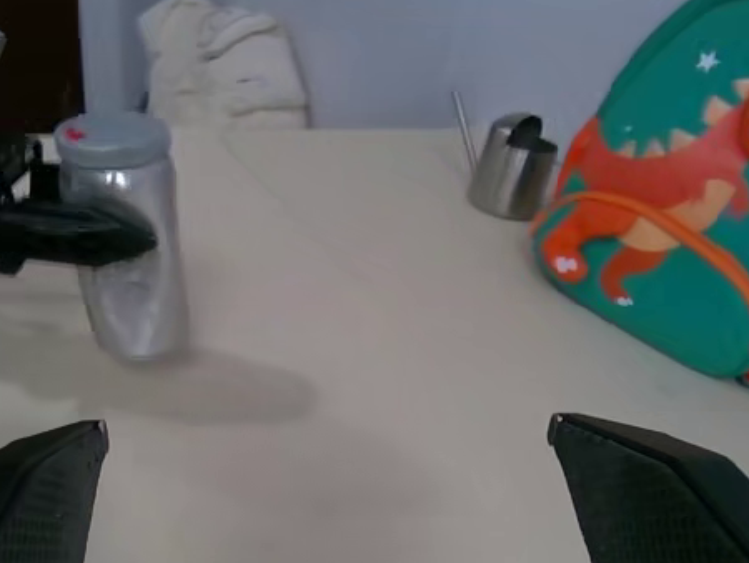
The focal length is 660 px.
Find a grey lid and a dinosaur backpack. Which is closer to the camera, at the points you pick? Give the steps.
Grey lid: at (122, 139), depth ≈ 31.2 cm
Dinosaur backpack: at (681, 227), depth ≈ 47.3 cm
Comparison: 31.2 < 47.3
Answer: grey lid
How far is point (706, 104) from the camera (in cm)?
47.2
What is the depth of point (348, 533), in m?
0.324
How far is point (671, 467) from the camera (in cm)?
7.5
